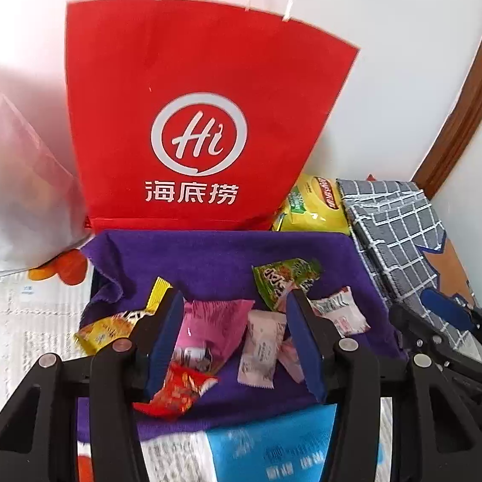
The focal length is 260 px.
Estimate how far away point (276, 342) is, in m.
0.235
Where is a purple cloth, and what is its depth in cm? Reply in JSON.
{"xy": [207, 264], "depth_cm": 30.9}
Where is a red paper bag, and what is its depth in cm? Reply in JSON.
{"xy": [199, 106], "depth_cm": 19.3}
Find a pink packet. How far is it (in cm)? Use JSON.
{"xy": [287, 356], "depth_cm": 24.4}
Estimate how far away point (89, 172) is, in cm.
21.4
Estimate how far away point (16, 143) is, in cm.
16.9
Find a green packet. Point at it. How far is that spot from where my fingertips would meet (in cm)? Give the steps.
Where the fingertips would meet: pixel (233, 296), depth ≈ 13.1 cm
Green packet: pixel (275, 279), depth ≈ 28.9 cm
Forward = object depth − fingertip depth = 28.9 − 13.1 = 15.8 cm
Right of the fingertips ≈ 4.7 cm
Down from the fingertips ≈ 2.3 cm
Straight-line distance = √(forward² + right² + down²) = √(15.8² + 4.7² + 2.3²) = 16.6 cm
